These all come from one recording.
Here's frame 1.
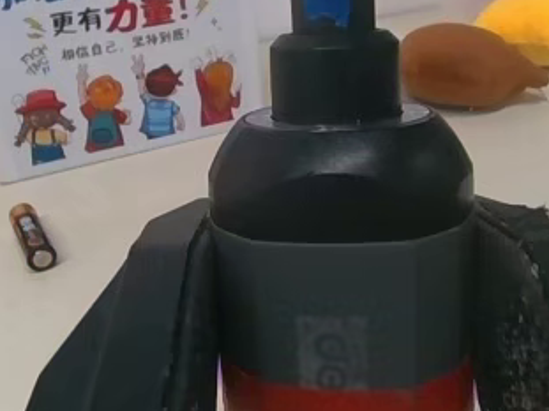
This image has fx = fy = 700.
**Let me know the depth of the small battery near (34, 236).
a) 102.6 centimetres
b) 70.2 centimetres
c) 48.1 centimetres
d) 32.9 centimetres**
d) 32.9 centimetres

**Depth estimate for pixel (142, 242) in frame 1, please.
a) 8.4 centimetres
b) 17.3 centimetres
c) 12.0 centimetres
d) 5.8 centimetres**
a) 8.4 centimetres

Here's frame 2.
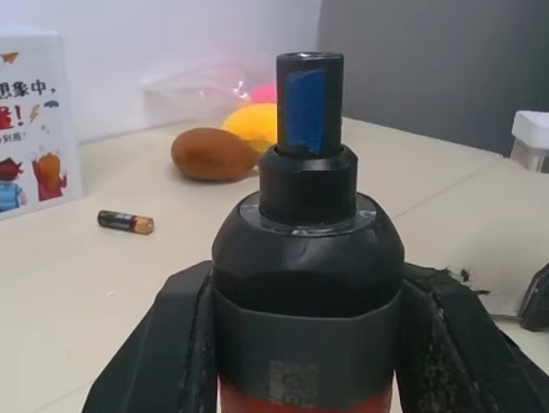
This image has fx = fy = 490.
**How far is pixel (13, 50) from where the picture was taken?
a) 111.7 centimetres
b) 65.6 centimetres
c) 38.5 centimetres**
c) 38.5 centimetres

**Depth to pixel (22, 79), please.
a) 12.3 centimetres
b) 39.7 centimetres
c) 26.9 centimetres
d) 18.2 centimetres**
b) 39.7 centimetres

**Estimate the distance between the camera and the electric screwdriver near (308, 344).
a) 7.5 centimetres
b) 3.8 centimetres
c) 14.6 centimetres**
a) 7.5 centimetres

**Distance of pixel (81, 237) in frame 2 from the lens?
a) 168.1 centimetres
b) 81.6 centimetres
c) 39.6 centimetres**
c) 39.6 centimetres

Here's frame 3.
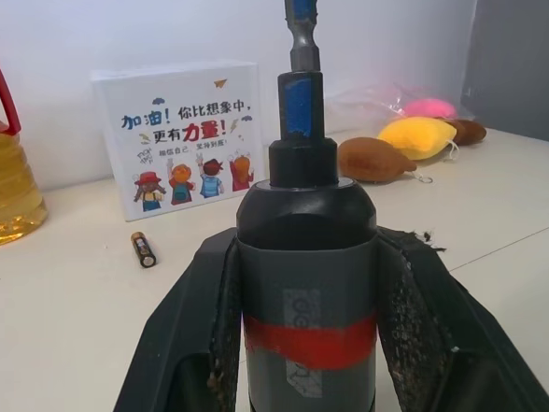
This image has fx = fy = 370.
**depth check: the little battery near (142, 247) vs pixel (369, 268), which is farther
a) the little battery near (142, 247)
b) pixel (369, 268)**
a) the little battery near (142, 247)

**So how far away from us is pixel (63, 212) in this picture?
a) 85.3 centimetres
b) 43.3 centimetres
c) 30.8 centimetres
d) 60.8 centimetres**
b) 43.3 centimetres

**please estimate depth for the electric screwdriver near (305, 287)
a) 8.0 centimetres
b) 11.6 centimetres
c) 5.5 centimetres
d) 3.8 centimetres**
a) 8.0 centimetres

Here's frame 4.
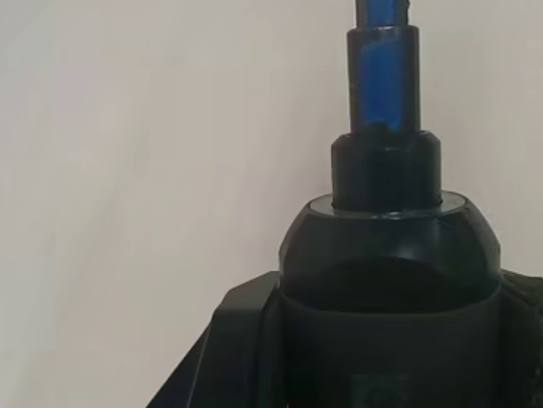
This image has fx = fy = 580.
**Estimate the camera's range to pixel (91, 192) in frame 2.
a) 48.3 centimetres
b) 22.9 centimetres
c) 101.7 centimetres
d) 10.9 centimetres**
a) 48.3 centimetres

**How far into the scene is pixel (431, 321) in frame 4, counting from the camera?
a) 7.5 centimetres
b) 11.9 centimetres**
a) 7.5 centimetres

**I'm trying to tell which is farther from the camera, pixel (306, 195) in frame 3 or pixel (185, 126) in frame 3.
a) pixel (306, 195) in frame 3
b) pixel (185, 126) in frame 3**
b) pixel (185, 126) in frame 3

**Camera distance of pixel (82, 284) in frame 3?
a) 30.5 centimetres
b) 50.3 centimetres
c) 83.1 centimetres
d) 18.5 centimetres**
a) 30.5 centimetres

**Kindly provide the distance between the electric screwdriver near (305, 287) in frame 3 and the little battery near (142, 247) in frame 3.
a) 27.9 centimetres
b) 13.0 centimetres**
a) 27.9 centimetres

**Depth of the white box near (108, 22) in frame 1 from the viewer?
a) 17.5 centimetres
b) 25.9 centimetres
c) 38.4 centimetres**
c) 38.4 centimetres

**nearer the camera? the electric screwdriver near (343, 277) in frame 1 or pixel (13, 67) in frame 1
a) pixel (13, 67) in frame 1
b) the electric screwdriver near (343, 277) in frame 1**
b) the electric screwdriver near (343, 277) in frame 1

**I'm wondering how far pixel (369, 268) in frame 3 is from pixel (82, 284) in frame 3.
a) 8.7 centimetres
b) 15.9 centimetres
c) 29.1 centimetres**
c) 29.1 centimetres

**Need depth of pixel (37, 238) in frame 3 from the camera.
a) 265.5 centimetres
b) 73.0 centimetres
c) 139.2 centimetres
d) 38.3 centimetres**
d) 38.3 centimetres

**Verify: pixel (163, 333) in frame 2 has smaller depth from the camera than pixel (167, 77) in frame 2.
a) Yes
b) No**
a) Yes

